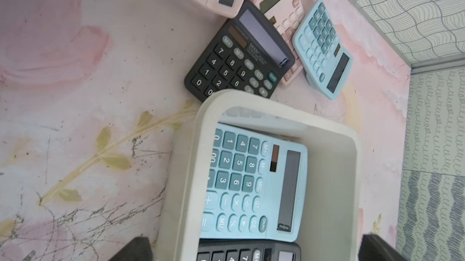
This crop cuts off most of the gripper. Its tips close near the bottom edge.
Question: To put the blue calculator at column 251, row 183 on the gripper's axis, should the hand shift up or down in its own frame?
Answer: Down.

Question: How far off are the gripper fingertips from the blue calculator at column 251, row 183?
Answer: 6.9 in.

